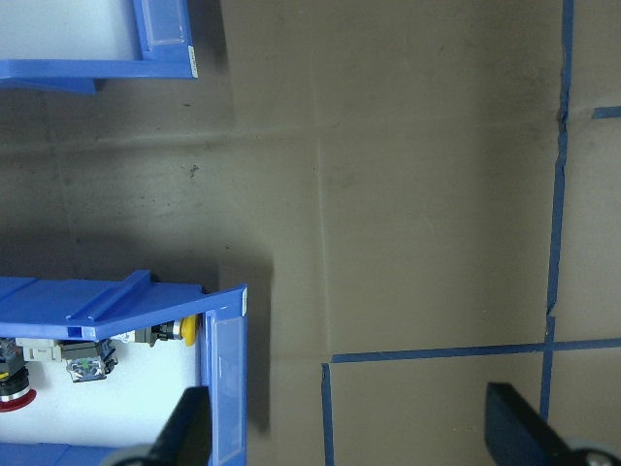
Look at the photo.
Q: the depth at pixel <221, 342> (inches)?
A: ~15.9 inches.
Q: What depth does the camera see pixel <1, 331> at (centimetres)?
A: ~33.0 centimetres.
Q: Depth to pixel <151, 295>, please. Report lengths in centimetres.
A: ~41.7 centimetres.
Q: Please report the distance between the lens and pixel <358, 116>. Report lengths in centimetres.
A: ~42.4 centimetres.
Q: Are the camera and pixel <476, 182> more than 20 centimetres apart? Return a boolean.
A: True
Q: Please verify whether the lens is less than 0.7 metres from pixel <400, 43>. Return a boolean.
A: True
